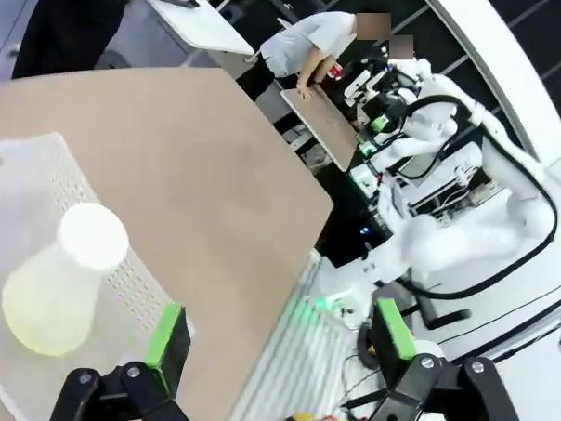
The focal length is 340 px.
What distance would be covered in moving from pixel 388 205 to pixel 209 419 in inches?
77.29

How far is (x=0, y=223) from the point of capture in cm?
28.7

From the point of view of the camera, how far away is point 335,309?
961 millimetres

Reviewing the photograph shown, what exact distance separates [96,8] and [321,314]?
1.161 meters

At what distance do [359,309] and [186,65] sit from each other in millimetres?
1166

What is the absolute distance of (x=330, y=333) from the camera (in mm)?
931

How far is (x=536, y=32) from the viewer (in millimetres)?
3087

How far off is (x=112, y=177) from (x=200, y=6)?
1236 millimetres

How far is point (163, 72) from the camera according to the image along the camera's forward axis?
0.749 meters

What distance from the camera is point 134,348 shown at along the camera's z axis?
348 mm

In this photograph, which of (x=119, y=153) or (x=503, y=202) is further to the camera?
(x=503, y=202)

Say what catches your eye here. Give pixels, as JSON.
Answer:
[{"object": "translucent conical flask", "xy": [55, 290]}]

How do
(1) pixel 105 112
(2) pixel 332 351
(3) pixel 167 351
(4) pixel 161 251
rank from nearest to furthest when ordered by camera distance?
(3) pixel 167 351 < (4) pixel 161 251 < (1) pixel 105 112 < (2) pixel 332 351

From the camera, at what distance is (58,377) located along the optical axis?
0.852ft

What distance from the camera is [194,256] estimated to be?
511mm

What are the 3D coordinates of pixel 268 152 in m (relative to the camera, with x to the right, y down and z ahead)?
(-0.033, -0.164, 0.947)

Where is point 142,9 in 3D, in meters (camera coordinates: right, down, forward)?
(-1.462, -2.137, 2.926)

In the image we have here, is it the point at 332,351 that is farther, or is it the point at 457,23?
the point at 457,23
